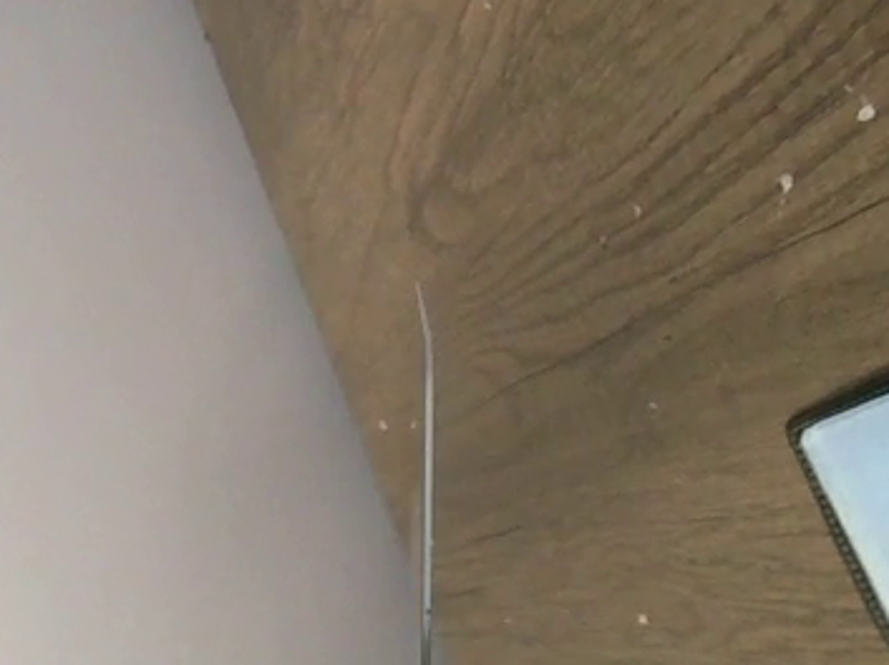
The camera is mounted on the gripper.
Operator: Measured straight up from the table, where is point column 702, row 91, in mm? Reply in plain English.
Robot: It's 0 millimetres up.
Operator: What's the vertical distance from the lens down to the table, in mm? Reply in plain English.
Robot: The camera is at 209 millimetres.
